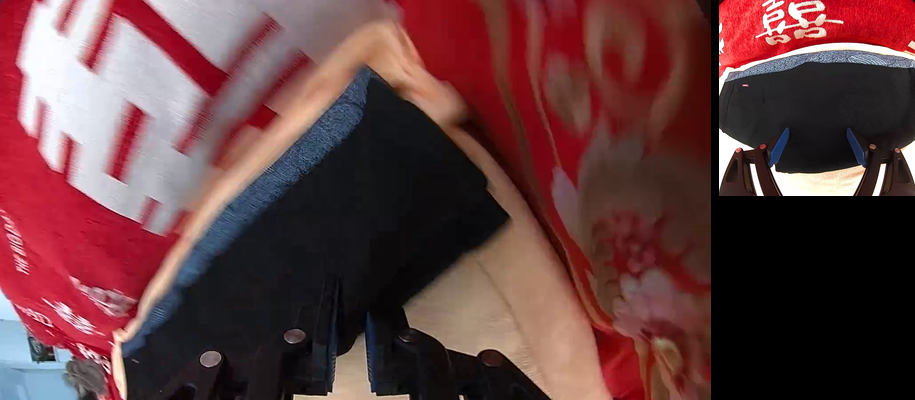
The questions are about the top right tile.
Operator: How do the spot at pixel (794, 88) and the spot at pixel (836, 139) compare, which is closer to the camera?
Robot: The spot at pixel (836, 139).
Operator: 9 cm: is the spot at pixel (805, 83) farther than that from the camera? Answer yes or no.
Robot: Yes.
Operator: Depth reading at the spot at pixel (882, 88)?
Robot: Roughly 14.8 cm.
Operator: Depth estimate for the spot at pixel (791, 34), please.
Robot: Roughly 14.4 cm.
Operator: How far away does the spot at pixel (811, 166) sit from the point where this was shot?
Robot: Roughly 12.9 cm.
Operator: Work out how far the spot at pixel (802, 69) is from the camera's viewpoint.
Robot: Roughly 18.0 cm.
